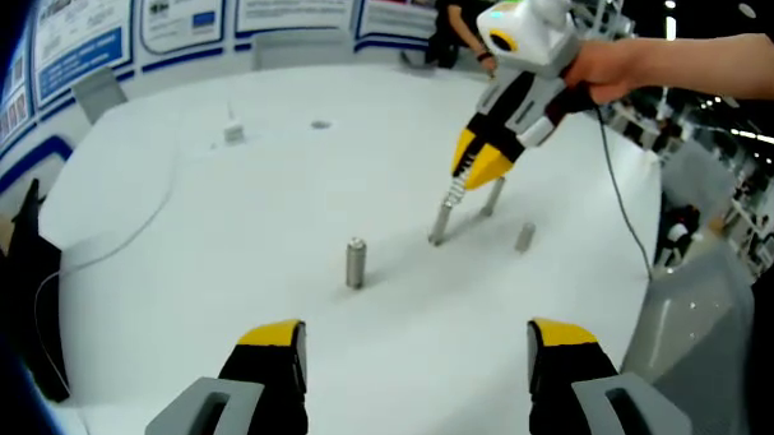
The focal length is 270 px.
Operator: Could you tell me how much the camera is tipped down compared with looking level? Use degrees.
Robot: 41
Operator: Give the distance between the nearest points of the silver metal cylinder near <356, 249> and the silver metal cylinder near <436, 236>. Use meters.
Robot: 0.09
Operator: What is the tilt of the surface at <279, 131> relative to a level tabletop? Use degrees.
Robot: 0
